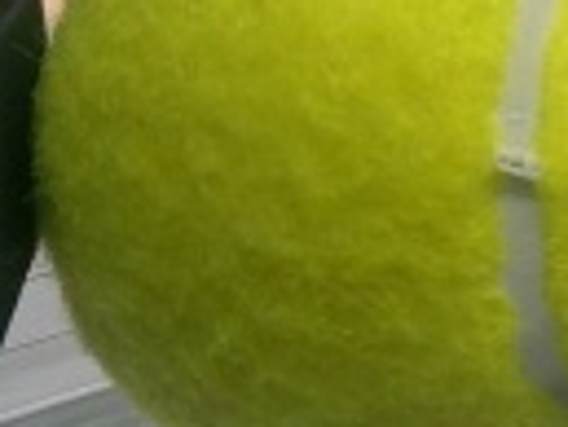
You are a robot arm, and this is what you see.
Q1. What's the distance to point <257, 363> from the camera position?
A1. 3.3 in

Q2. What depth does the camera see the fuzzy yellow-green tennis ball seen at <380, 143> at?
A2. 3.0 in

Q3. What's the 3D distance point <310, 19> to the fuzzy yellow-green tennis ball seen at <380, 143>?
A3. 0.5 in

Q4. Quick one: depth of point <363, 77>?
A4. 3.0 in

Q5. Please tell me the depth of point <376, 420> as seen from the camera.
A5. 3.3 in

